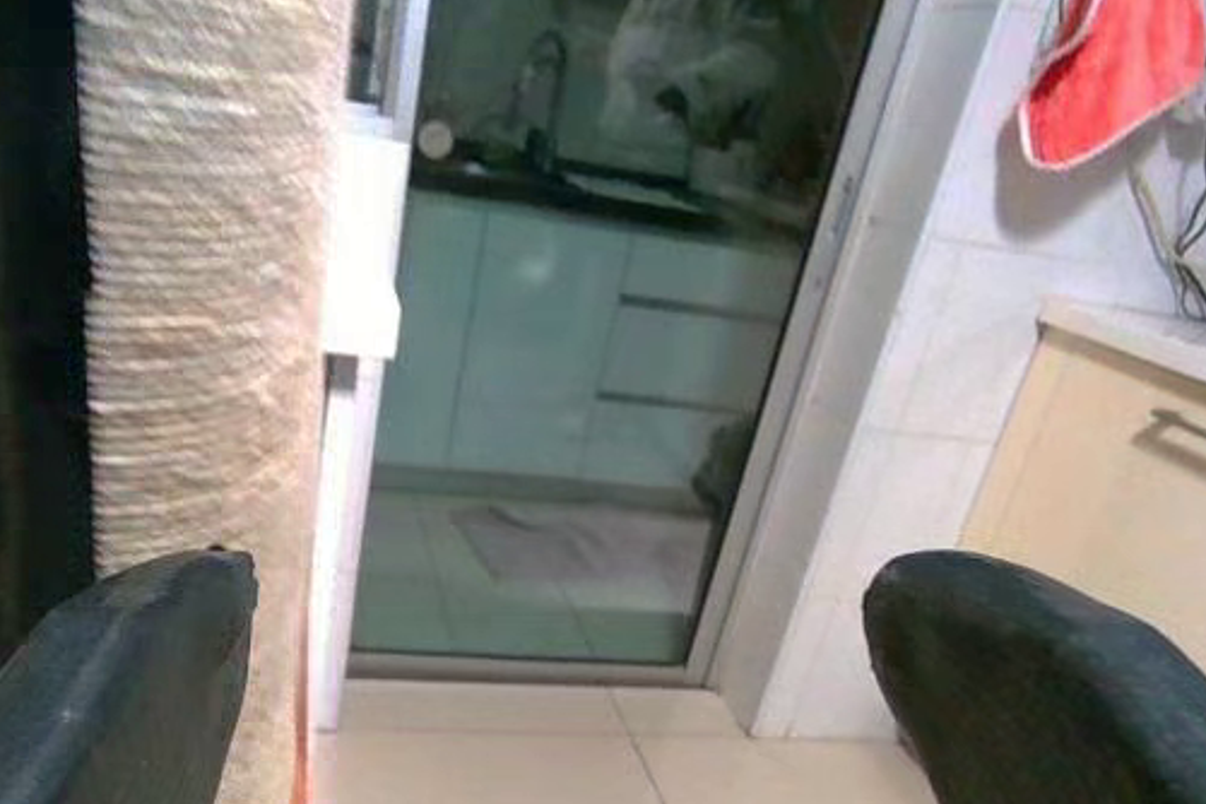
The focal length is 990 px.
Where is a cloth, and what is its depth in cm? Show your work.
Position in the image: (1125, 56)
Endpoints: (1058, 20), (1202, 75)
Size in the image = sqrt((1202 - 1058)**2 + (75 - 20)**2) = 154 px
Actual size ~ 14.6 cm
Depth = focal length * actual size / size in the image = 990 * 14.6 / 154 = 93.9 cm
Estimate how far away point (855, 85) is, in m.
1.138
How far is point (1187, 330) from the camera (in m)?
1.060
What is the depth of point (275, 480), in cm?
12.6
